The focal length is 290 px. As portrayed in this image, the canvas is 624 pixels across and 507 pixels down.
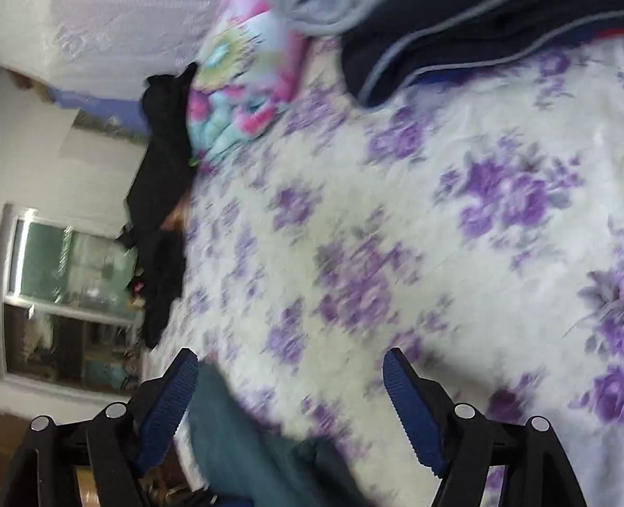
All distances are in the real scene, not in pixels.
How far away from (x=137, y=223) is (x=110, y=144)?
3.756 feet

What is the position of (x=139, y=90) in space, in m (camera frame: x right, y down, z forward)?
(-0.604, -0.609, 0.797)

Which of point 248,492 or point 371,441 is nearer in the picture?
point 371,441

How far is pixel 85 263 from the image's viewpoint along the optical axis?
1.414m

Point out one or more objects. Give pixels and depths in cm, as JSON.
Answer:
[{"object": "black garment", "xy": [161, 208], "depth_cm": 62.9}, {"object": "bedspread", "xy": [454, 261], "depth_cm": 11.2}, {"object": "teal pants", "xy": [284, 487], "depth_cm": 14.5}]

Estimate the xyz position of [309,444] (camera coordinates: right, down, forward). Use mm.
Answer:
(0, 117, 151)

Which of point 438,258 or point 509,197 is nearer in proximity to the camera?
point 509,197

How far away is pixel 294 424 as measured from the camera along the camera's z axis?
0.570 ft

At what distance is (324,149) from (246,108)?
0.443 ft

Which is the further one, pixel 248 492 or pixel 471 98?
pixel 248 492

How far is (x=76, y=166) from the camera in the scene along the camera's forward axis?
122.1 cm

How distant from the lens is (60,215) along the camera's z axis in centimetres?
121.5

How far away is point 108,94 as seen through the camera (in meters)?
0.773

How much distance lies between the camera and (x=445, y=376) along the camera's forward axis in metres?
0.103

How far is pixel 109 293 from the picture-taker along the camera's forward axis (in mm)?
1511

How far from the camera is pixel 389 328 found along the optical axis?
0.133 meters

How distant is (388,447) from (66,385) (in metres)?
2.230

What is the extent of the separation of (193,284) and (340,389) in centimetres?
39.8
